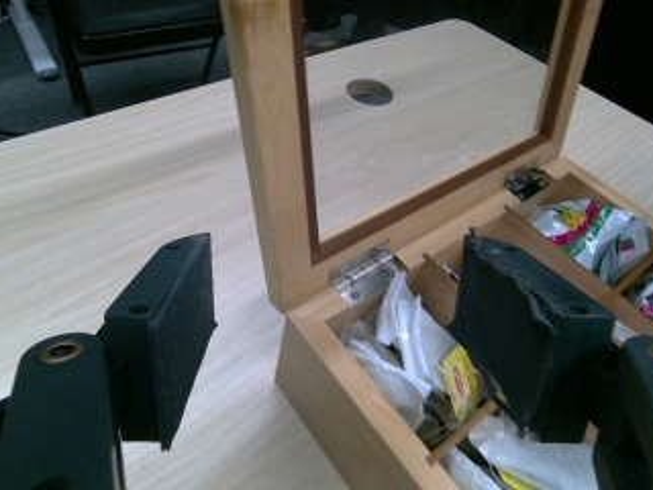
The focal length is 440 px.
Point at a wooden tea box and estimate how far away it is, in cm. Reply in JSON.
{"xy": [396, 143], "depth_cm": 21.5}
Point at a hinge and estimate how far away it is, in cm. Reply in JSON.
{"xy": [362, 278], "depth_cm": 21.2}
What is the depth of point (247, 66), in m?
0.138
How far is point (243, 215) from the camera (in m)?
0.329
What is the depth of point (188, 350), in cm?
8.1
